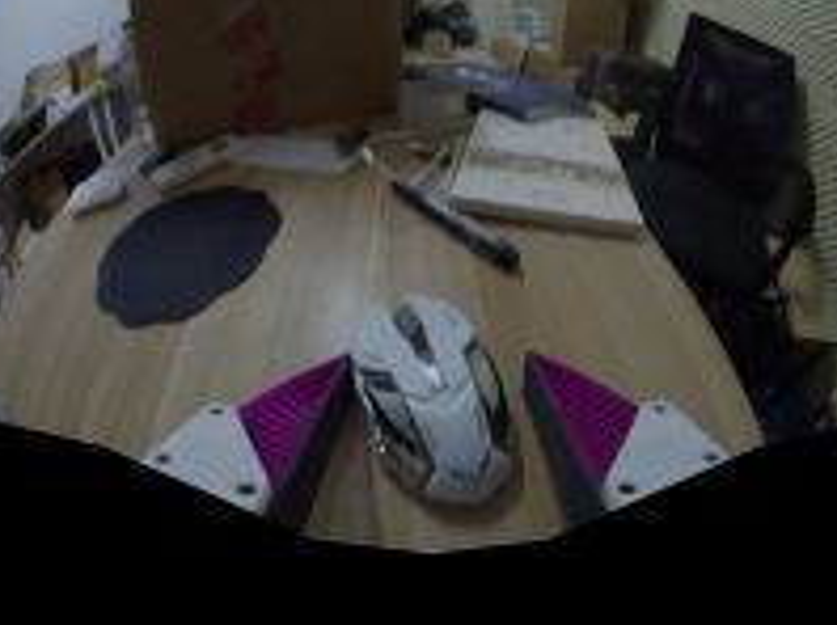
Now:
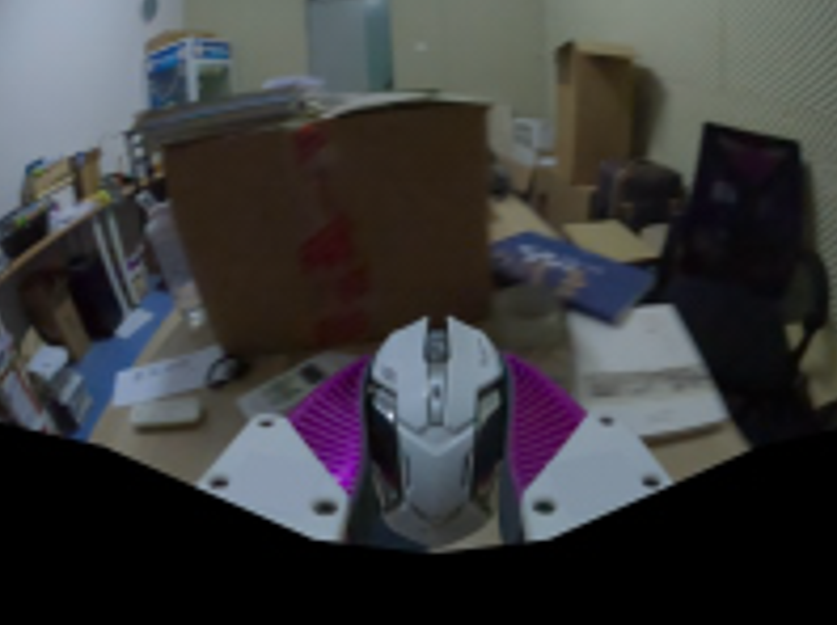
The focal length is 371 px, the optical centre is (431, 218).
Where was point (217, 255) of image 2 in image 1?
[161, 53]
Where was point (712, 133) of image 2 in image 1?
[696, 23]
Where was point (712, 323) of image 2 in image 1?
[681, 204]
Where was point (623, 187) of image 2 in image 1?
[608, 70]
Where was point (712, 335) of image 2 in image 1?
[679, 215]
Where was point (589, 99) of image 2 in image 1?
out of view
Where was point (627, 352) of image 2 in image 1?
[530, 141]
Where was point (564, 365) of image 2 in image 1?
[458, 145]
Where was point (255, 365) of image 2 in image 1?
[182, 154]
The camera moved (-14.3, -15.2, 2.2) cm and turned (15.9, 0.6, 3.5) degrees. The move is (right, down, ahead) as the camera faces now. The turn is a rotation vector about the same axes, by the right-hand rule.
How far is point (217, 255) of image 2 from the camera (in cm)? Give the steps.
Same point in image 1: (161, 53)
Lens distortion: too large to triangulate
Depth by eye ≈ 41.5 cm
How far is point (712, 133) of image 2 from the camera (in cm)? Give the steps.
Same point in image 1: (696, 23)
Lens distortion: too large to triangulate
Depth by eye ≈ 100.8 cm
